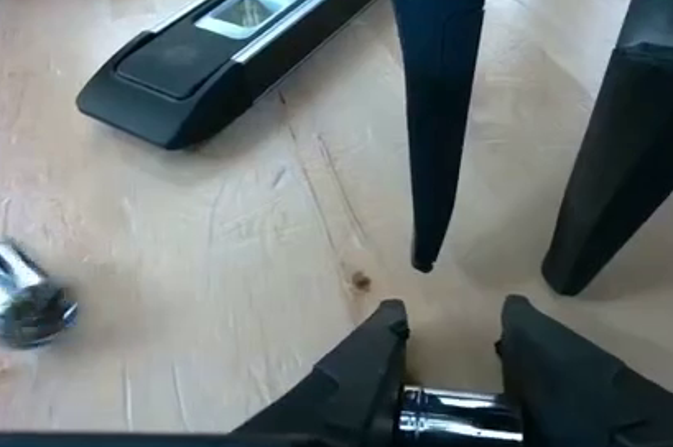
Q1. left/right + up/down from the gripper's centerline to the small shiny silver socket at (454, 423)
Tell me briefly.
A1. That's 0.3 centimetres left and 0.2 centimetres down.

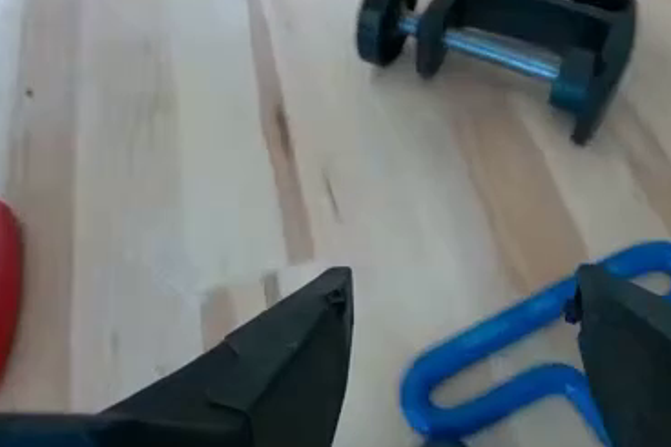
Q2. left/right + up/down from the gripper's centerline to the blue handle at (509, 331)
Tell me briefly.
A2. That's 1.8 centimetres right and 4.8 centimetres down.

